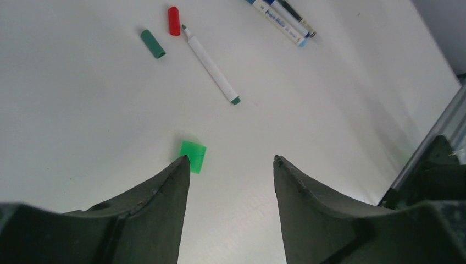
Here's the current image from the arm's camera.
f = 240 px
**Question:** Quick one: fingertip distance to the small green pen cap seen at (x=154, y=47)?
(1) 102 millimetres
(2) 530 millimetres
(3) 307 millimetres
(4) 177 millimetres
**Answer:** 4

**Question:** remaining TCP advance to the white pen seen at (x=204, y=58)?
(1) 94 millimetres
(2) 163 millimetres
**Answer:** 2

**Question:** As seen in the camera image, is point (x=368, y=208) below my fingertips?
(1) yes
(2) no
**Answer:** 1

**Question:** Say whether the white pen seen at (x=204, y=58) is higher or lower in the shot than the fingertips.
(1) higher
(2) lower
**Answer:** 1

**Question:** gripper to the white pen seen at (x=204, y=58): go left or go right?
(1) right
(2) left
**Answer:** 2

